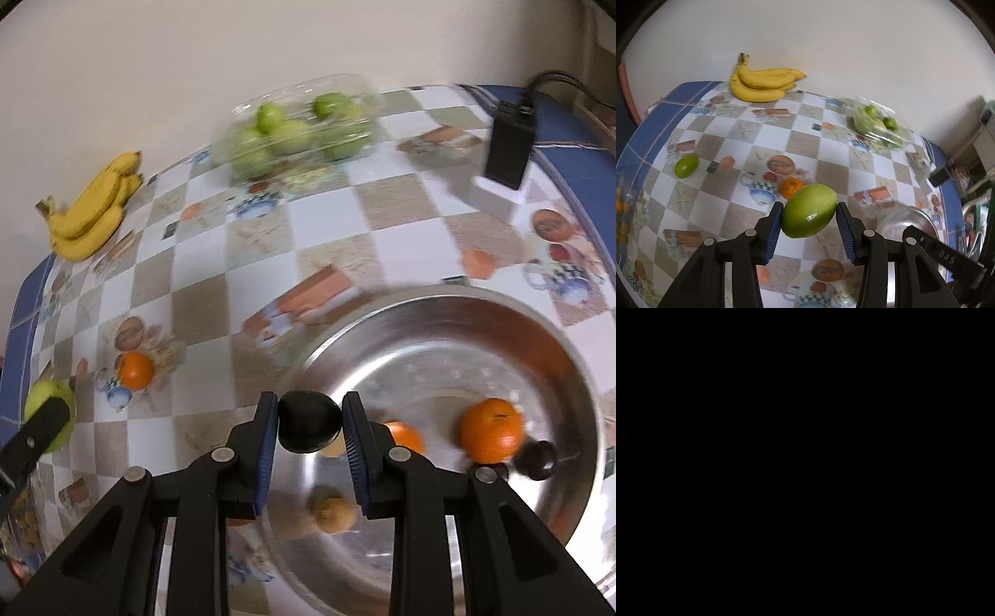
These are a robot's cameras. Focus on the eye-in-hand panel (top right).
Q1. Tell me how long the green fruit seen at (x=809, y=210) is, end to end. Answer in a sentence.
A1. At its longest, the green fruit seen at (x=809, y=210) measures roughly 52 millimetres.

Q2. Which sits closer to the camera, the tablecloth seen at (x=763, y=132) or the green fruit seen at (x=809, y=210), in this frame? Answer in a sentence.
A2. When the tablecloth seen at (x=763, y=132) and the green fruit seen at (x=809, y=210) are compared by distance to the camera, the closer is the green fruit.

